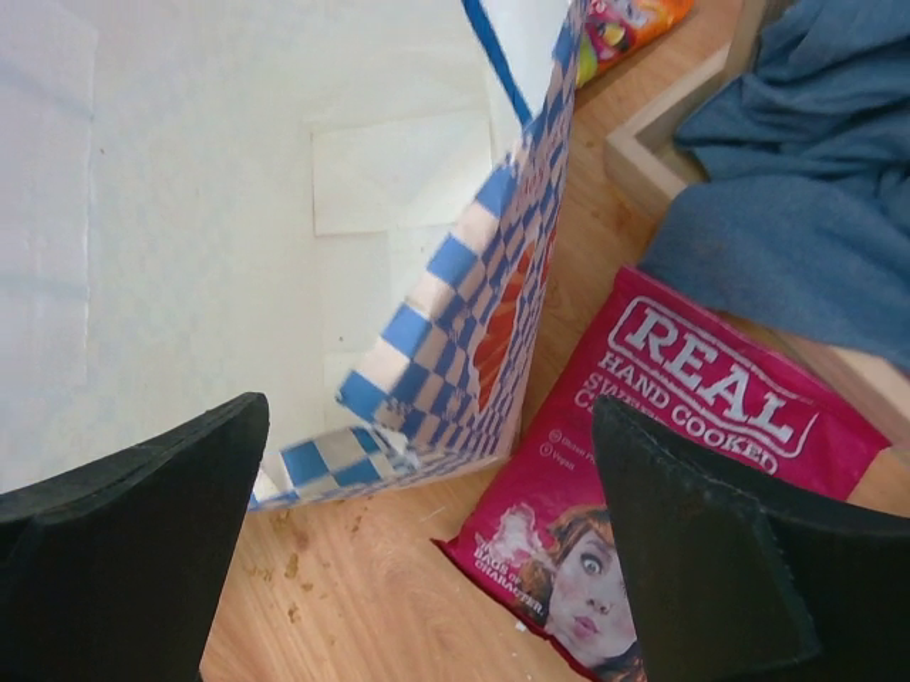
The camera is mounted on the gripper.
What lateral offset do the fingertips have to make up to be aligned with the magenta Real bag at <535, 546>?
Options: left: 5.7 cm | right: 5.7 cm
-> right: 5.7 cm
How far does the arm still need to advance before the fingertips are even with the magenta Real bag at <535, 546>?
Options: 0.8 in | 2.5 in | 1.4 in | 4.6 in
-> 1.4 in
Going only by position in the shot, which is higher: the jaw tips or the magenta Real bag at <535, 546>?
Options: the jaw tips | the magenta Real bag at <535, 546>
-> the jaw tips
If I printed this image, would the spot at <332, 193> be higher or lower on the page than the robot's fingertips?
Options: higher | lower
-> higher
